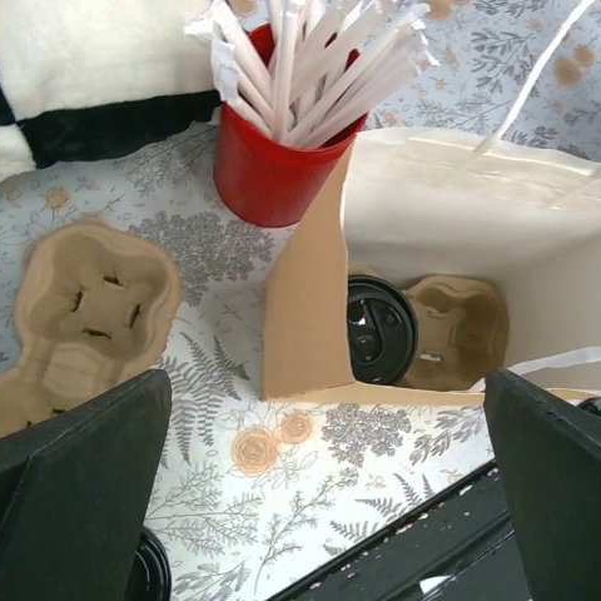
Whether the bag at 584,234 is to the gripper's right.
(A) No
(B) Yes
B
Estimate the distance from the camera to the bag at 584,234.
(A) 36.9 cm
(B) 57.7 cm
(C) 23.6 cm
(D) 15.1 cm
A
